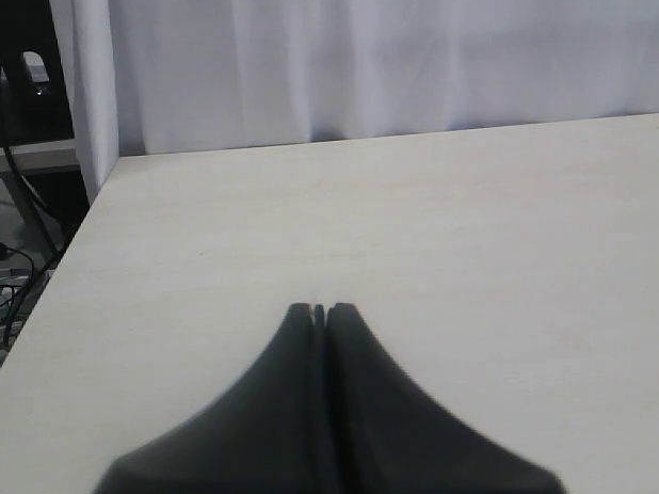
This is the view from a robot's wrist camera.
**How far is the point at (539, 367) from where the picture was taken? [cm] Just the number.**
36.1

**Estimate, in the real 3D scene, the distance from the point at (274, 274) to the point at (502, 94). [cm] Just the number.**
40.1

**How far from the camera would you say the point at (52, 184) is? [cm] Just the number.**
87.4

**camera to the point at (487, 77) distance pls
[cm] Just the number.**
64.7

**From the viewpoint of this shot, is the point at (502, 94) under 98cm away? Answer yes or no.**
Yes.

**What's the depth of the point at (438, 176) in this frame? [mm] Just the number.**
587

